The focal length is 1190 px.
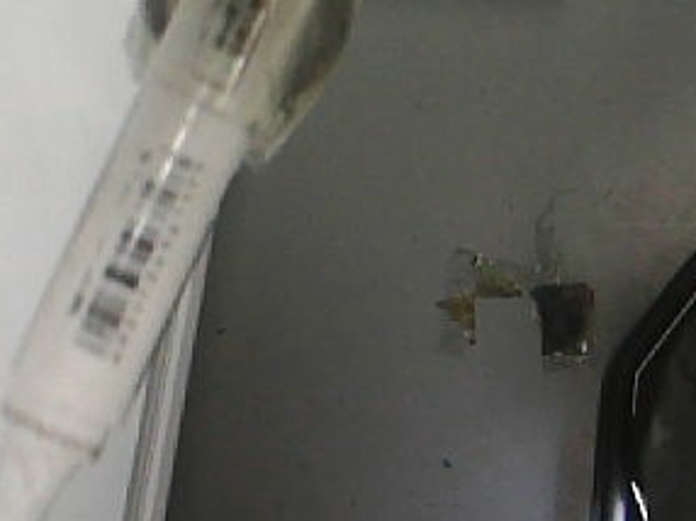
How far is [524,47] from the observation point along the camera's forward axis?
1.144 m

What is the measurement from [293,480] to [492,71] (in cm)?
42.3

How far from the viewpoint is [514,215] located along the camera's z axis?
3.629 feet

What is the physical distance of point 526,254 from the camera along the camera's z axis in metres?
1.097

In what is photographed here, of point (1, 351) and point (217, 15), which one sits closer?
point (217, 15)

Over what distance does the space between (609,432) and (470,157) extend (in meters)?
0.276

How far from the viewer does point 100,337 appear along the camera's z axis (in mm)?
127

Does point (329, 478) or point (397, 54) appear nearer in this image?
point (329, 478)

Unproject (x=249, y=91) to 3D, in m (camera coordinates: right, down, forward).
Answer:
(-0.011, -0.019, 0.135)

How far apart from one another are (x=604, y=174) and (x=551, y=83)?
0.100 metres

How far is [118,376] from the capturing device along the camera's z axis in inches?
5.05

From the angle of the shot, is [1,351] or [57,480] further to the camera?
[1,351]

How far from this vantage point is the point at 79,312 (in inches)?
5.01

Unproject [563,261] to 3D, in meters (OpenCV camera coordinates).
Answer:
(0.192, 0.000, 1.092)

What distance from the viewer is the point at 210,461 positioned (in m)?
1.071

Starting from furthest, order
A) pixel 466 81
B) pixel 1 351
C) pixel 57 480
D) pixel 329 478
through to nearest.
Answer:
1. pixel 466 81
2. pixel 329 478
3. pixel 1 351
4. pixel 57 480

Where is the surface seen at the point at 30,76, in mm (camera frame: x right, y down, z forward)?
(-104, -60, 382)

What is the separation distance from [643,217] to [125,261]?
3.310 feet

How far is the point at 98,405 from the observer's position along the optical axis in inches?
4.99

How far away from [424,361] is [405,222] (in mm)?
129

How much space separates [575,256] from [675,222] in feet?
0.300

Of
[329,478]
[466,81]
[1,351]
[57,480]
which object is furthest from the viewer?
[466,81]

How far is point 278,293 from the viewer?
1.102 meters
